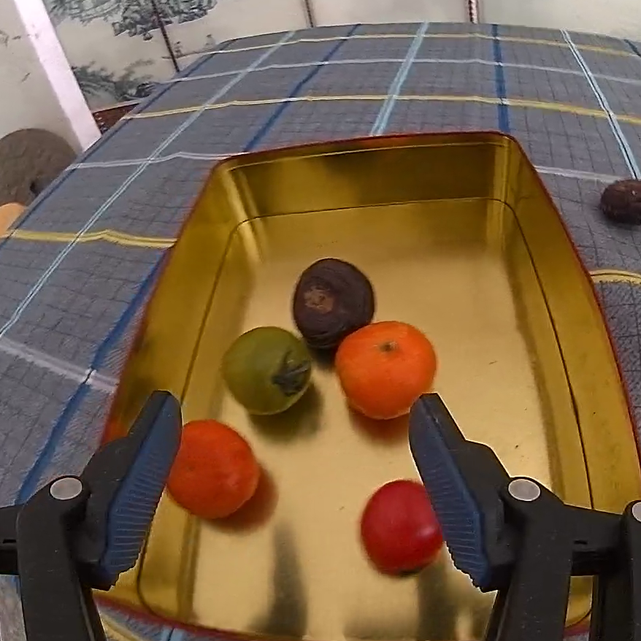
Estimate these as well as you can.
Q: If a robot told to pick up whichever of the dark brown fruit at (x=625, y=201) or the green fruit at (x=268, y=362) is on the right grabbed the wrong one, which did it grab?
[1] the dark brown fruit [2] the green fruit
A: [2]
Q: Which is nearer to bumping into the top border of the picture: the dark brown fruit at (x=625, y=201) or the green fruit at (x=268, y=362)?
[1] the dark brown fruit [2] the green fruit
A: [1]
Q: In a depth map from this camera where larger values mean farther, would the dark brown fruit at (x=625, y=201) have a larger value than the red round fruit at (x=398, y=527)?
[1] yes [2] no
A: [1]
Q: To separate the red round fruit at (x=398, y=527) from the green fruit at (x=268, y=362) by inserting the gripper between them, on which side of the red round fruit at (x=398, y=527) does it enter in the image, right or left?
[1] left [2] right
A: [1]
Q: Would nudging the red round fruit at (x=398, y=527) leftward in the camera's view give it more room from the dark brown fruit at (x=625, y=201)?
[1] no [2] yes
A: [2]
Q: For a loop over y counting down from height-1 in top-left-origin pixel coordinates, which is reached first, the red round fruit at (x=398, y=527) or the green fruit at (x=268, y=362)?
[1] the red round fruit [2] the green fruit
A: [1]
